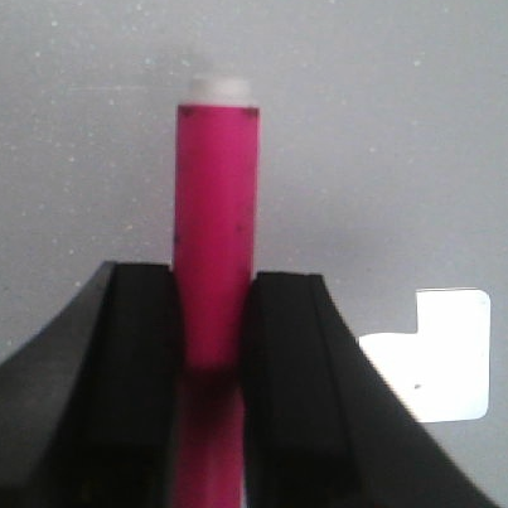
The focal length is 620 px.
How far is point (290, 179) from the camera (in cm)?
15.5
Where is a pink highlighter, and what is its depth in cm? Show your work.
Location: (217, 120)
Edges: (179, 291), (246, 293)
Size in the image = sqrt((246 - 179)^2 + (293 - 291)^2) = 67 px
Real size ≈ 1.2 cm
Depth = focal length * real size / size in the image = 620 * 1.2 / 67 = 11.1 cm
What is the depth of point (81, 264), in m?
0.15
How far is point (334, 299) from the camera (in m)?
0.16
